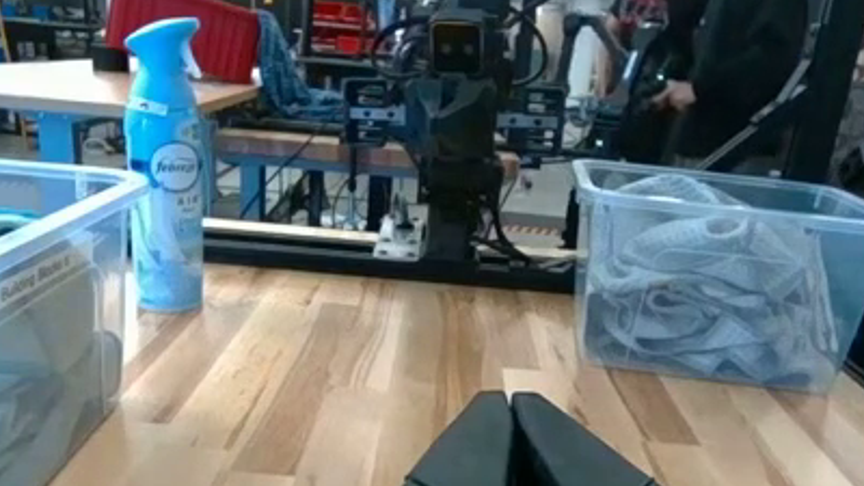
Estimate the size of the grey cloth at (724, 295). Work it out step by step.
True size ≈ 19.1 cm
Edge pixels: (585, 290), (829, 300)
Size in pixels = √((829 - 585)² + (300 - 290)²) = 244 px
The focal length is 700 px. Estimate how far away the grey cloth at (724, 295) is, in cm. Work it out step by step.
Depth = focal length × true size / size in pixels = 700 × 19.1 / 244 = 54.8 cm
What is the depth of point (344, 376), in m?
0.536
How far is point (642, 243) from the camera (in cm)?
56.3
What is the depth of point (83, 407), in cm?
41.9
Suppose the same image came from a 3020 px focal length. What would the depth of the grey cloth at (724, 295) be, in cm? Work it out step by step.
Depth = focal length × true size / size in pixels = 3020 × 19.1 / 244 = 236.4 cm
